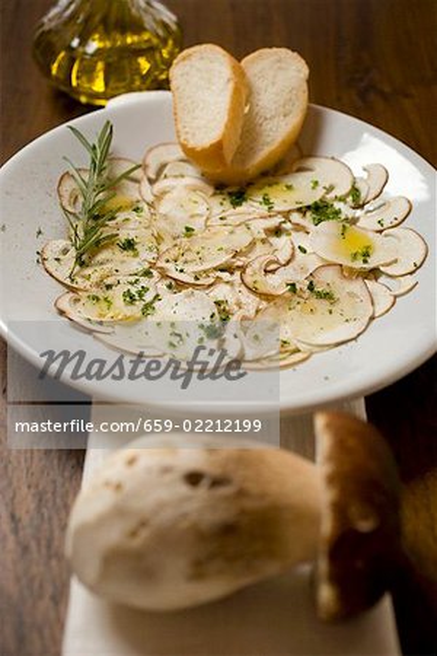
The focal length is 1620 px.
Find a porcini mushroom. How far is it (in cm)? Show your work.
Pixel: (241, 519)
Edges: (69, 531), (398, 508)
Apparent span = sqrt((398 - 69)**2 + (531 - 508)**2) = 330 px
True span ~ 12.5 cm
Depth = focal length * true span / apparent span = 1620 * 12.5 / 330 = 61.4 cm
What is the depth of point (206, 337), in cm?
73.2
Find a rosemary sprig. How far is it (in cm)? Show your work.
Pixel: (93, 196)
Edges: (72, 277), (107, 121)
Apparent span = sqrt((107 - 72)**2 + (277 - 121)**2) = 160 px
True span ~ 7.9 cm
Depth = focal length * true span / apparent span = 1620 * 7.9 / 160 = 80.0 cm
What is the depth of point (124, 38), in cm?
92.9
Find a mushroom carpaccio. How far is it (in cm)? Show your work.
Pixel: (232, 254)
Edges: (42, 257), (424, 254)
Apparent span = sqrt((424 - 42)**2 + (257 - 254)**2) = 382 px
True span ~ 18.4 cm
Depth = focal length * true span / apparent span = 1620 * 18.4 / 382 = 78.0 cm
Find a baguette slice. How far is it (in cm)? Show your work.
Pixel: (268, 112)
Edges: (246, 181), (289, 50)
Apparent span = sqrt((289 - 246)**2 + (181 - 50)**2) = 138 px
True span ~ 7.2 cm
Depth = focal length * true span / apparent span = 1620 * 7.2 / 138 = 84.5 cm
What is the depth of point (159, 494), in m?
0.611
